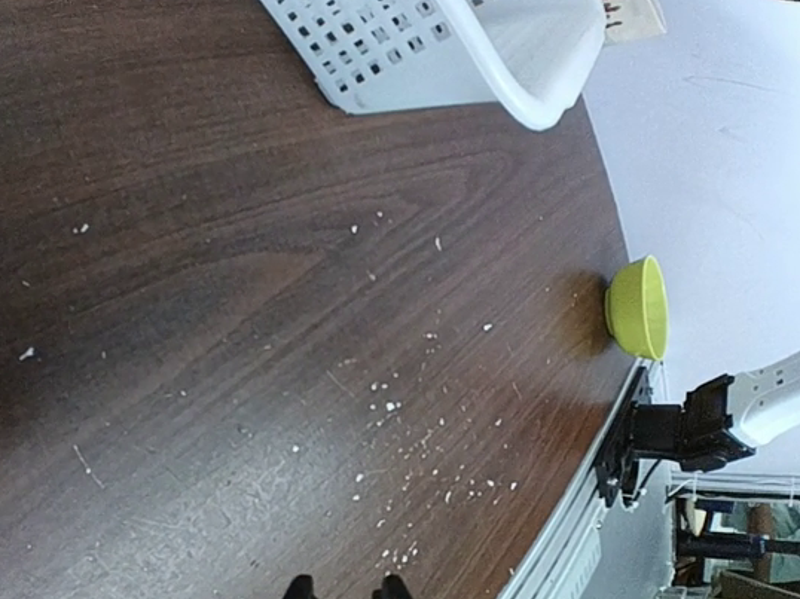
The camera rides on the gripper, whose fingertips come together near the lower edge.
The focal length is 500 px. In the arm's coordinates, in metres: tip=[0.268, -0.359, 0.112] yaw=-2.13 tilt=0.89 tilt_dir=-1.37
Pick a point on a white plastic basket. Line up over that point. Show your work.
White plastic basket: pixel (391, 39)
Spot straight below the gripper: (162, 507)
Gap right in the image ≈ 0.048 m
Gap up in the image ≈ 0.180 m
Image right, in the arm's axes = (cos(yaw), sin(yaw)) = (cos(-2.13), sin(-2.13)) = (-0.531, -0.848)
Image up, in the arm's axes = (-sin(yaw), cos(yaw)) = (0.848, -0.531)
Move = gap right * image right + gap up * image up = 0.048 * (-0.531, -0.848) + 0.180 * (0.848, -0.531) = (0.127, -0.136) m
Goal = tip + move = (0.268, -0.359) + (0.127, -0.136) = (0.395, -0.495) m
Distance to move = sqrt(0.127^2 + (-0.136)^2) = 0.186 m
Lined up before the move (within 0.02 m)? 0.186 >= 0.02, so no
